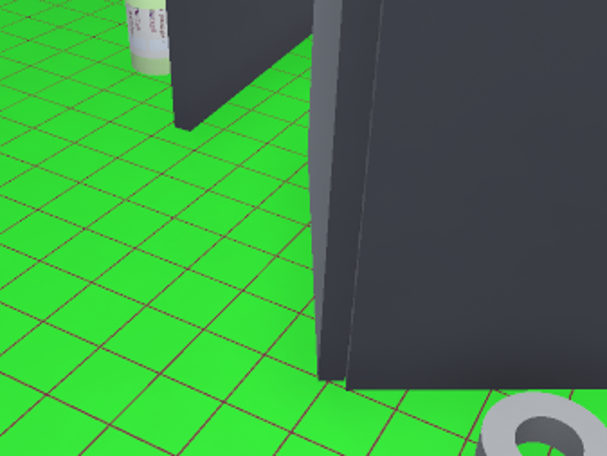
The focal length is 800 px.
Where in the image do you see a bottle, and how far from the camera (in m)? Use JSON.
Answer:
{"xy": [146, 11], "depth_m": 0.658}

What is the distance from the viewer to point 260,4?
65.7 cm

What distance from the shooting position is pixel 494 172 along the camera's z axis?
0.329m

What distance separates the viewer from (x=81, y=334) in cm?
43.3

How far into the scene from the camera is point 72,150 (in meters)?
0.586

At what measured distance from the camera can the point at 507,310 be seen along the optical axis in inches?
14.76

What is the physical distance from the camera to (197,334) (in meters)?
0.436
